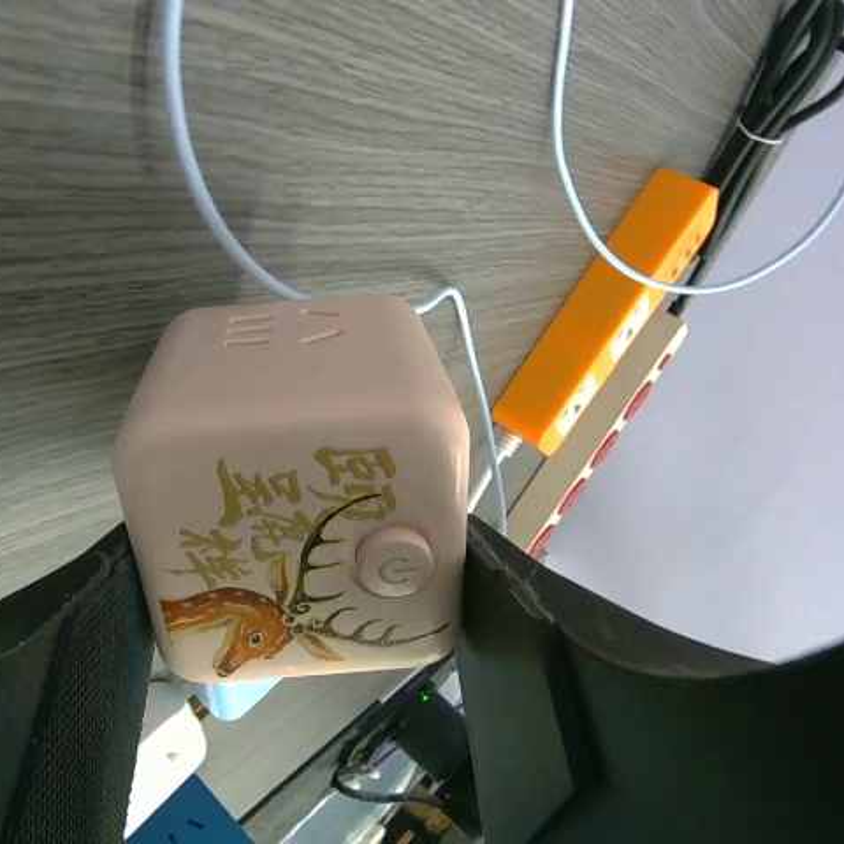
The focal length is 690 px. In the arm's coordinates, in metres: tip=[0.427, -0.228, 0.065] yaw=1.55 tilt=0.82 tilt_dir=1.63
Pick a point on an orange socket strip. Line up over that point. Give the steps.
Orange socket strip: pixel (660, 236)
Spot straight below the gripper: (170, 403)
Offset right in the image ≈ 0.277 m
Offset up in the image ≈ -0.064 m (measured parallel to the ground, though from here the point appears above the landing spot)
Image right, in the arm's axes = (cos(yaw), sin(yaw)) = (cos(1.55), sin(1.55)) = (0.021, 1.000)
Image up, in the arm's axes = (-sin(yaw), cos(yaw)) = (-1.000, 0.021)
Move = offset right × image right + offset up × image up = 0.277 × (0.021, 1.000) + (-0.064) × (-1.000, 0.021) = (0.070, 0.276) m
Target = tip + move = (0.427, -0.228) + (0.070, 0.276) = (0.497, 0.048) m
Distance to move = √(0.070² + 0.276²) = 0.285 m
Lined up before the move (within 0.02 m)? 0.285 ≥ 0.02, so no
